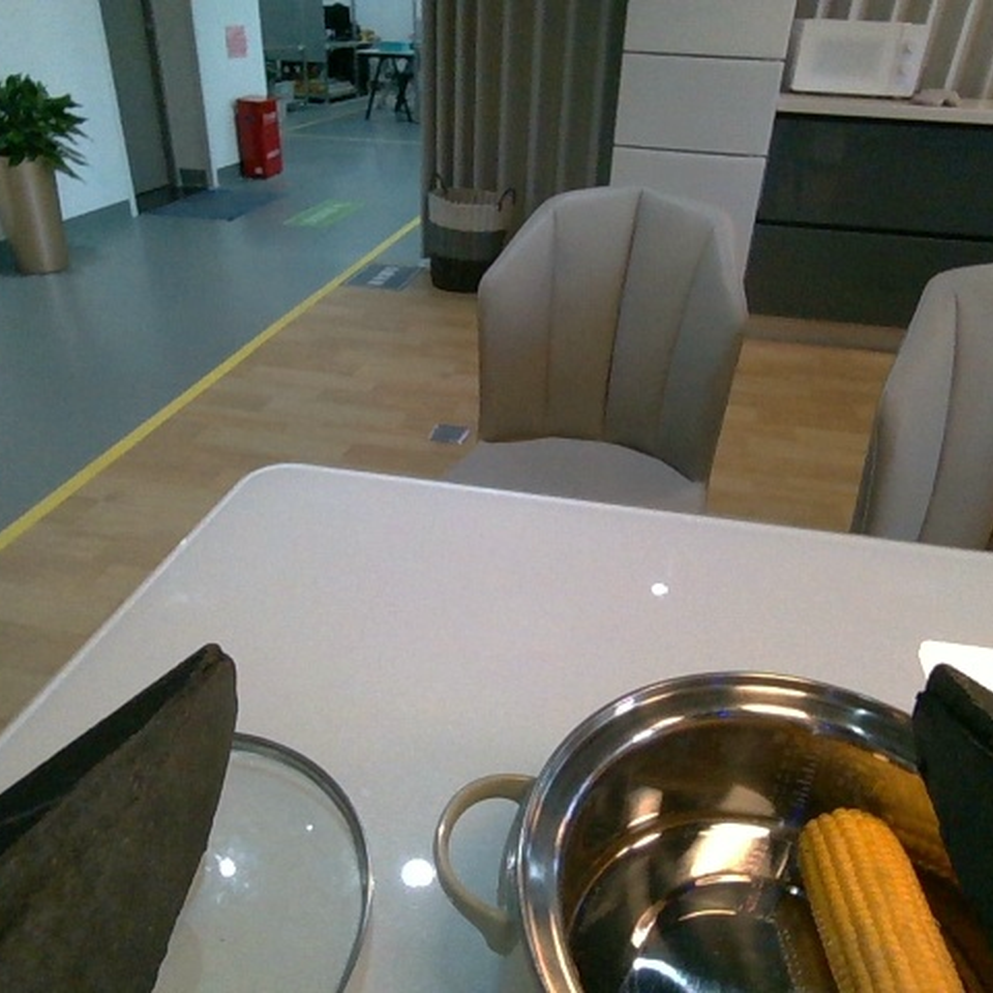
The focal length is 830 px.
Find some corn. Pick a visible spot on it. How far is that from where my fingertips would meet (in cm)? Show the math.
Where the fingertips would meet: at (570, 681), depth: about 10.2 cm
Corn: at (882, 940), depth: about 35.6 cm
Forward = object depth - fingertip depth = 35.6 - 10.2 = 25.4 cm
Right of the fingertips: about 15.8 cm
Down from the fingertips: about 16.7 cm
Total distance = sqrt(forward^2 + right^2 + down^2) = sqrt(25.4^2 + 15.8^2 + 16.7^2) = 34.3 cm
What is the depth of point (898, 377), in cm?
107.6
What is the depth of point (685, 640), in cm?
65.9
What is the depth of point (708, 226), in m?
1.385
